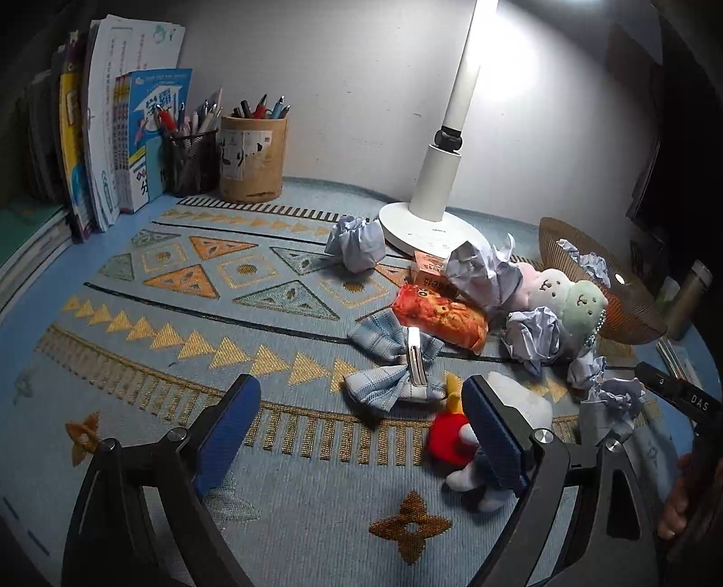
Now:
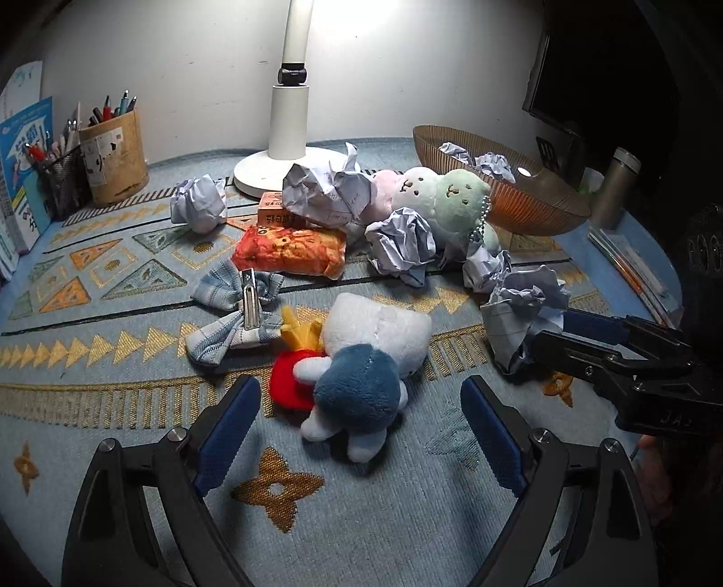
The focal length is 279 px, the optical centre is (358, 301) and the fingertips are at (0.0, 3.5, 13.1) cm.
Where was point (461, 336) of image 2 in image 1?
[559, 422]
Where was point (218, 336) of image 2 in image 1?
[383, 384]
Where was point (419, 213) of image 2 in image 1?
[556, 315]
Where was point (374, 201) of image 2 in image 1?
[517, 292]
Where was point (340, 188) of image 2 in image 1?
[501, 276]
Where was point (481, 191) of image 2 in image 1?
[601, 305]
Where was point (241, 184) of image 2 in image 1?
[389, 233]
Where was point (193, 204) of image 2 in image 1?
[358, 244]
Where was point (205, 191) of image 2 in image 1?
[373, 236]
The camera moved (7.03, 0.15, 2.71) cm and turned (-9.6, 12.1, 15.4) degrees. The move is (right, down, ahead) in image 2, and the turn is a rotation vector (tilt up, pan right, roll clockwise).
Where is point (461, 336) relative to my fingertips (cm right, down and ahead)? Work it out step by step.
In image 1: (559, 422)
Lens distortion: too large to triangulate
Depth ≈ 18.6 cm
Right of the camera ≈ 7.2 cm
Down from the camera ≈ 2.4 cm
From the fingertips = (right, down, depth) - fingertips = (7.2, 2.4, 18.6) - (0.0, 3.5, 13.1) = (7.2, -1.1, 5.5) cm
If I closed now, would that point be between the fingertips? no
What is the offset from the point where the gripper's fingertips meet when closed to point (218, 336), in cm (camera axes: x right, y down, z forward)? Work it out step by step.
In image 1: (383, 384)
Lens distortion: too large to triangulate
Depth ≈ 14.6 cm
Right of the camera ≈ -8.1 cm
Down from the camera ≈ 2.0 cm
From the fingertips = (right, down, depth) - fingertips = (-8.1, 2.0, 14.6) - (0.0, 3.5, 13.1) = (-8.1, -1.5, 1.5) cm
If I closed now, would that point be between the fingertips? no
